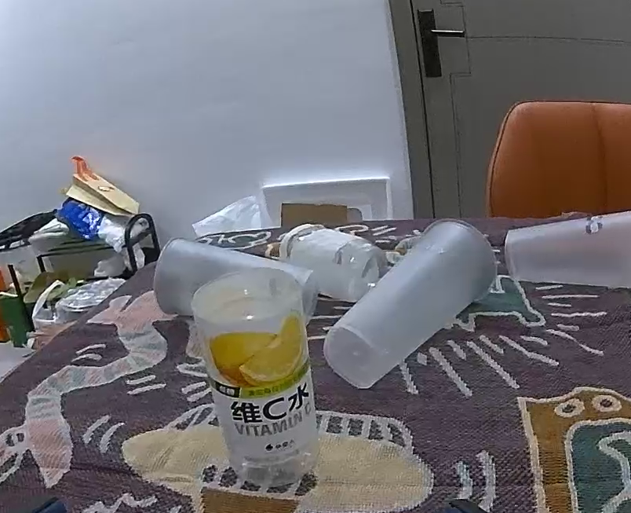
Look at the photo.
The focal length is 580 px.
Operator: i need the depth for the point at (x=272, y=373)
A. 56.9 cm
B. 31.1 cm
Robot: B
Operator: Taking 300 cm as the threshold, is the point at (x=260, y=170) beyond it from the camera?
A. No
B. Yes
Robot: A
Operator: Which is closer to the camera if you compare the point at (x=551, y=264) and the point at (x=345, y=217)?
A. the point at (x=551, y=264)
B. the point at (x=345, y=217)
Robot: A
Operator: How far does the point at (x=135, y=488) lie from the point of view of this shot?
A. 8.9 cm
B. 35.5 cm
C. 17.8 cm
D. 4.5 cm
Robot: B
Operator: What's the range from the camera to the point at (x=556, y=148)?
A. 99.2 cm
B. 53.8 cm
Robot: A
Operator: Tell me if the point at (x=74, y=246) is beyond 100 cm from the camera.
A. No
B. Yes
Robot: B
